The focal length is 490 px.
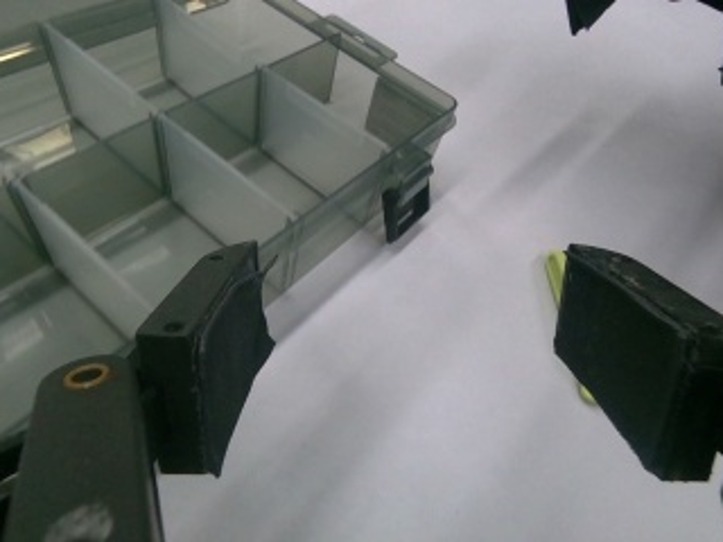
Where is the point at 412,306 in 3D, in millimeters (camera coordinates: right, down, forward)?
(20, 13, 189)

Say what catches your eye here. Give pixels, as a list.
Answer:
- clip (556, 272)

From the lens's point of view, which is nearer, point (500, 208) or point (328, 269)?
point (328, 269)

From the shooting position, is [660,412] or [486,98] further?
[486,98]

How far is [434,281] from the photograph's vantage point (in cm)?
19.9

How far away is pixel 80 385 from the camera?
0.064m

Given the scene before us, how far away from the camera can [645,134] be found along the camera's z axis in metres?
0.297

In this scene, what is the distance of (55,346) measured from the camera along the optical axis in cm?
15.2

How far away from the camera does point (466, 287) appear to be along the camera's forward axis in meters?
0.200

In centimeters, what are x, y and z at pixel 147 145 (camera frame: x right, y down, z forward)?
(-7.4, -4.3, 16.8)

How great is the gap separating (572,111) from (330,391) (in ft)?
0.771

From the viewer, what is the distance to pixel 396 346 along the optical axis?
17.8 cm

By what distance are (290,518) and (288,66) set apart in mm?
166

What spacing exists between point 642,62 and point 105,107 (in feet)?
1.164

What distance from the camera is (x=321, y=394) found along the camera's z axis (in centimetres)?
16.2

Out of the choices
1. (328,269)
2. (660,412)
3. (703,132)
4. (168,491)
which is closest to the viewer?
(660,412)

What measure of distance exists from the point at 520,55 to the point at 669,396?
311 millimetres

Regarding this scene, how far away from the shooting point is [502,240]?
219 mm
